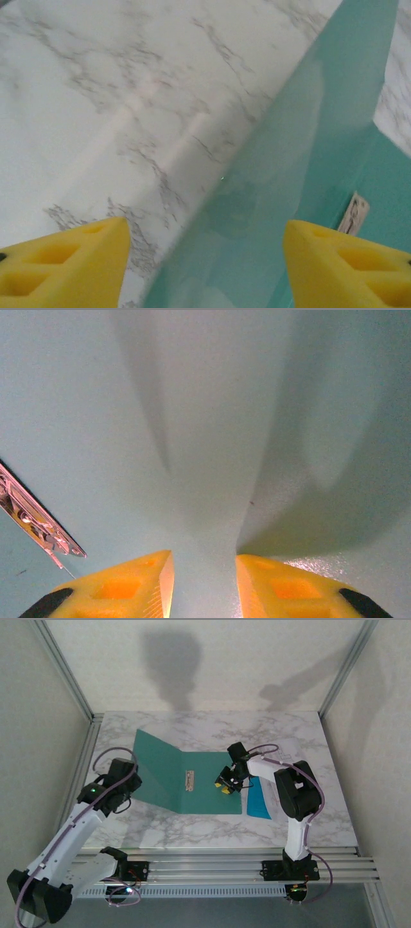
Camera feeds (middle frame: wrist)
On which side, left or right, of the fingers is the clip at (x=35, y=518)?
left
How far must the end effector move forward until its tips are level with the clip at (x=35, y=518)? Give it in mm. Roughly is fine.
62
